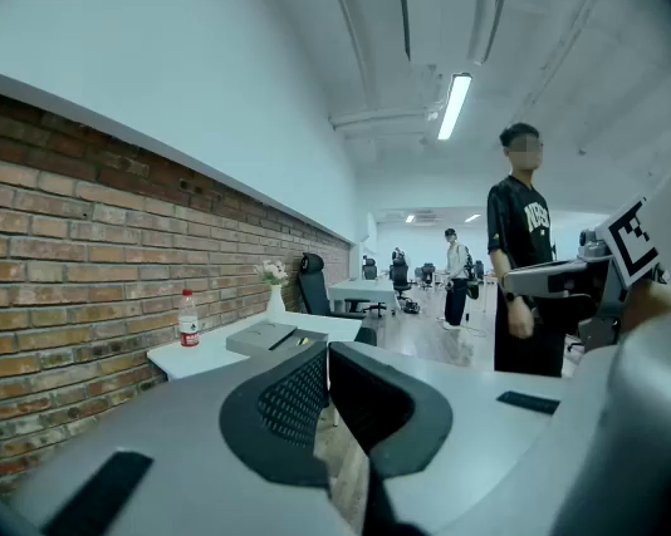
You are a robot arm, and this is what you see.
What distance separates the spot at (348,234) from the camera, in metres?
2.783 metres
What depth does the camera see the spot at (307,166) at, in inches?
52.8 inches
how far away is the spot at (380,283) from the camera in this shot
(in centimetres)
271.2 centimetres
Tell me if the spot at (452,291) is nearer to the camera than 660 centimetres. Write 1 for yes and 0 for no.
1
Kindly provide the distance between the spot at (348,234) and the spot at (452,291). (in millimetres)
1892 millimetres
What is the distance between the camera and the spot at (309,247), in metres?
1.760 metres
